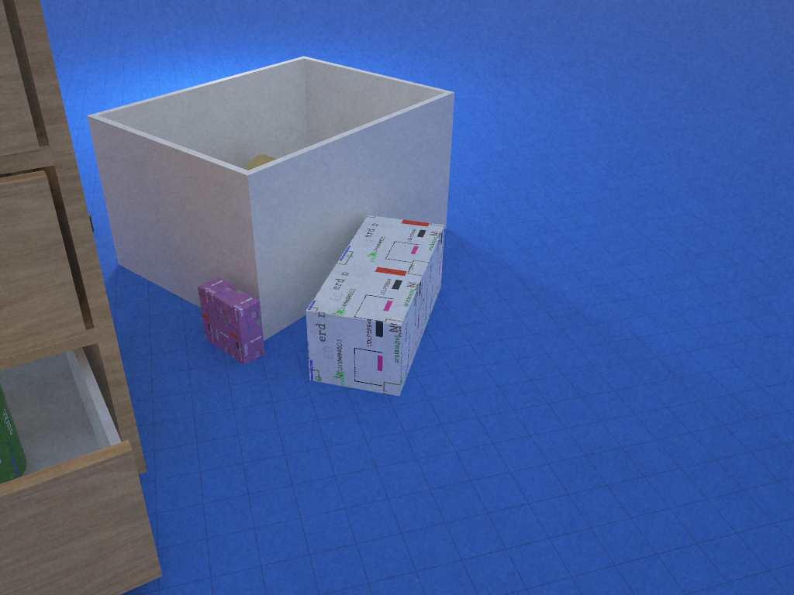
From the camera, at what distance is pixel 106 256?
107.6 centimetres

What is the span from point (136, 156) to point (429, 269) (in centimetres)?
38.9

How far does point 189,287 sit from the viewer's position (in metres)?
0.960

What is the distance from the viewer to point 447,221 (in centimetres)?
119.6

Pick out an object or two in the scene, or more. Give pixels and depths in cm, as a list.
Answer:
- box (232,320): 83.9 cm

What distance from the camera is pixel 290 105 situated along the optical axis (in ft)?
3.969

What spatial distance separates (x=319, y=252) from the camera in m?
0.934

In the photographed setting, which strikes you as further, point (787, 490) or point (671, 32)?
point (671, 32)

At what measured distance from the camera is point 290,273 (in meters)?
0.901

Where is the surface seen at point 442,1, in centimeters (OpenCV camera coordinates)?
(17.2, -112.7, 277.6)

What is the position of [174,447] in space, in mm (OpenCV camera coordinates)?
(-228, 153, 746)

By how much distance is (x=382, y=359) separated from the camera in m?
0.799

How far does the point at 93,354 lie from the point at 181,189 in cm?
25.4

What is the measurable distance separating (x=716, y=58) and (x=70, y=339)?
207.6 centimetres

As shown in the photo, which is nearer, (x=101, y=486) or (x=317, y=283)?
(x=101, y=486)

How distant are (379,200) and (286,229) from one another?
0.178 meters

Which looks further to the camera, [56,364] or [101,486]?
[56,364]

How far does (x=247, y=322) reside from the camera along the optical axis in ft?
2.754
